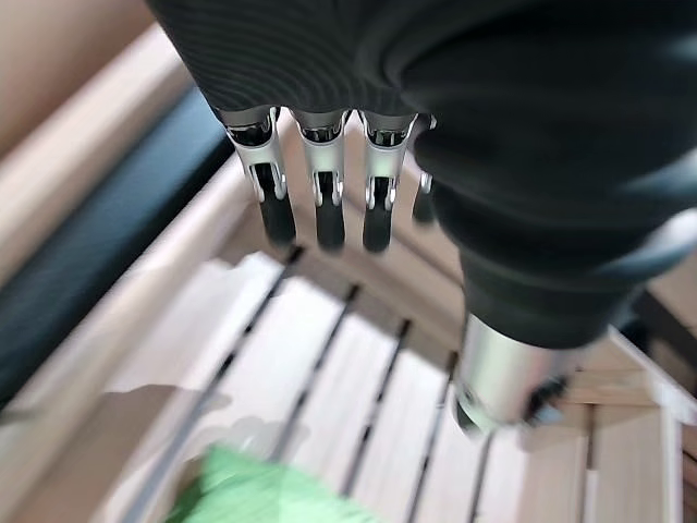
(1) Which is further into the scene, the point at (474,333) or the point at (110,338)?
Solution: point at (110,338)
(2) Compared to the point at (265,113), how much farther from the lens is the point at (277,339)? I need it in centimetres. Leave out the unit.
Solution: 22.8
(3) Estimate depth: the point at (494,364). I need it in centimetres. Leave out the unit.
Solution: 9.7
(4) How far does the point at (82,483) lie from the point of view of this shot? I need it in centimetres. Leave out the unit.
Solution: 23.3
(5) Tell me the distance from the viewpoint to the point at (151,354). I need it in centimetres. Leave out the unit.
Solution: 27.9
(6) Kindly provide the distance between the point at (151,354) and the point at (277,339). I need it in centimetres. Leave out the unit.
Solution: 10.6
